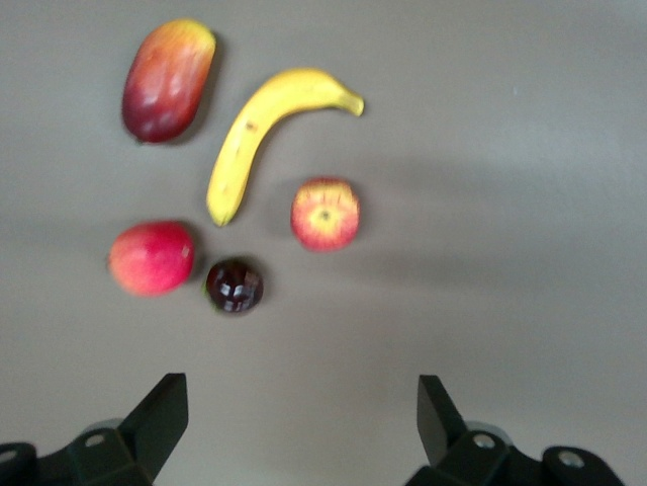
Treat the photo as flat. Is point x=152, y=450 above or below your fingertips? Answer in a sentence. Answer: In the photo, point x=152, y=450 is below the fingertips.
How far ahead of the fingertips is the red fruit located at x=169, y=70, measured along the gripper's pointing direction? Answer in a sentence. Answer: The red fruit located at x=169, y=70 lies ahead of the gripper tips, along the gripper axis, by 198 millimeters.
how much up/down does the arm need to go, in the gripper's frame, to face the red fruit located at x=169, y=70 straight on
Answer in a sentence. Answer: For the arm to point straight at the red fruit located at x=169, y=70, its up/down shift in the gripper's own frame is 202 millimeters up.
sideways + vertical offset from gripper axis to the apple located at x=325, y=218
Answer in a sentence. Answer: In the gripper's own frame, pointing the fingers straight at the apple located at x=325, y=218 calls for a shift of 8 millimeters to the right and 71 millimeters up.
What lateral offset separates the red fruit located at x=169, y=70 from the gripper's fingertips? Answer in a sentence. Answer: With respect to the gripper tips, the lateral displacement of the red fruit located at x=169, y=70 is 129 millimeters to the left.
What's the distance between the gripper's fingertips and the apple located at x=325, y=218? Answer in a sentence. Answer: The gap from the gripper tips to the apple located at x=325, y=218 is around 218 millimeters.
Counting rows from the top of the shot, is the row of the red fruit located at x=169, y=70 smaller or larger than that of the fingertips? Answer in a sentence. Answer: The row number is smaller for the red fruit located at x=169, y=70.
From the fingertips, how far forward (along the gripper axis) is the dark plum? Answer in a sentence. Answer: The forward offset of the dark plum from the gripper's fingertips along the tool axis is 227 millimeters.
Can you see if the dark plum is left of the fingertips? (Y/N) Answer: Y
